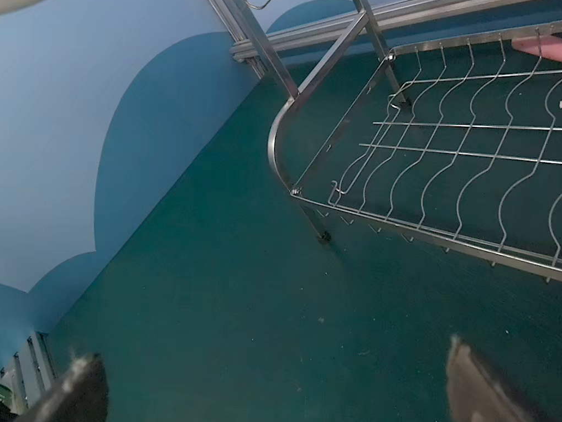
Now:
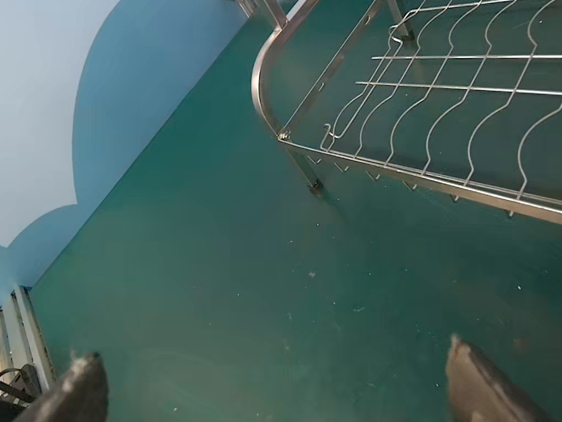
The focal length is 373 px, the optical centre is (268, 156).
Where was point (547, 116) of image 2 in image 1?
[522, 179]
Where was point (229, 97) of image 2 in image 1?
[243, 152]
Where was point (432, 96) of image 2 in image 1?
[425, 158]
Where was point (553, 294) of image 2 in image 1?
[534, 338]
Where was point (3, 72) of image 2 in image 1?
[39, 129]
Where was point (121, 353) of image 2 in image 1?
[139, 397]
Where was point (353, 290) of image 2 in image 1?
[359, 334]
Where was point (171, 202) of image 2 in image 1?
[187, 251]
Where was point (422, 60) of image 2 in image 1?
[417, 126]
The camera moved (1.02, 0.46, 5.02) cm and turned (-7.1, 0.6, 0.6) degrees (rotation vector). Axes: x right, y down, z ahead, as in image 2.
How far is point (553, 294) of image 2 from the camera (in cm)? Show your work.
In image 1: (534, 338)
Lens distortion: small, but non-square pixels can throw off triangulation
Depth ≈ 24.3 cm
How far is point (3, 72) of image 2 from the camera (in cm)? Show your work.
In image 1: (39, 129)
Lens distortion: small, but non-square pixels can throw off triangulation
Depth ≈ 61.3 cm
